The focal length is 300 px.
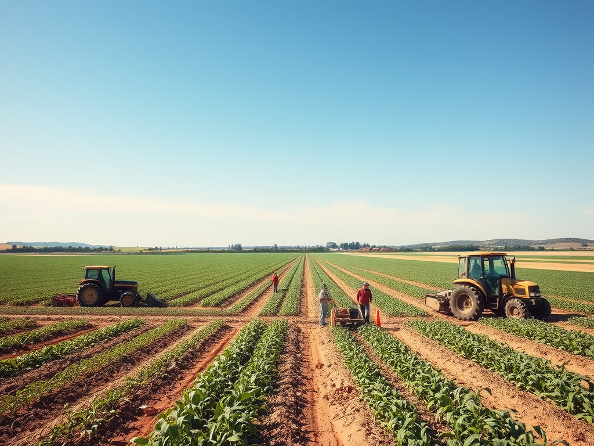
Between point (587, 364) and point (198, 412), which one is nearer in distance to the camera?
point (198, 412)

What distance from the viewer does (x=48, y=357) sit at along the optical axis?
9.46 m

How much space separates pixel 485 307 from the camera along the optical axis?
14.6m

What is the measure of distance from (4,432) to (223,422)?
14.7 feet

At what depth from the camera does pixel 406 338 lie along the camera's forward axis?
1255cm

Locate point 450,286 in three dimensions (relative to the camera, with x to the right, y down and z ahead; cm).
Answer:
(1387, 569, 2722)

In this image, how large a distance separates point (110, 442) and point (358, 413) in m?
4.83

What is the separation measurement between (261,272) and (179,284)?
1533cm

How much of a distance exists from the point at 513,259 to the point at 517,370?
756 cm

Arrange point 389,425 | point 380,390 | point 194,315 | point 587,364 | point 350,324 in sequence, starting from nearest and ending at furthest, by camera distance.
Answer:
1. point 389,425
2. point 380,390
3. point 587,364
4. point 350,324
5. point 194,315

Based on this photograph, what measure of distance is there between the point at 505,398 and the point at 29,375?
40.2 ft

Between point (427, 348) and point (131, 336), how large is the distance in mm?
11583

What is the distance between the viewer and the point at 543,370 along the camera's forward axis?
7.52m

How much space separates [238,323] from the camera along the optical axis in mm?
15508

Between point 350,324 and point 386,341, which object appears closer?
point 386,341

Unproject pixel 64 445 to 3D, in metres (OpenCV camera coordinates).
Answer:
(-4.17, 3.99, 5.40)

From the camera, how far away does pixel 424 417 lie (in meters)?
5.96

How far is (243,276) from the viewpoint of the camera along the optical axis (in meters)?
38.2

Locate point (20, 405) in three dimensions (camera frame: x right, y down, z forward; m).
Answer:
(-6.08, 4.00, 6.62)

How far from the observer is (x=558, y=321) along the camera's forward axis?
48.0ft

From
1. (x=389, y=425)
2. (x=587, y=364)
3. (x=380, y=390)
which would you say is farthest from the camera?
(x=587, y=364)

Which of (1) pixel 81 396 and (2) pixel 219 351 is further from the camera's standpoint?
(2) pixel 219 351

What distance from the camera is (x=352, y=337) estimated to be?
453 inches
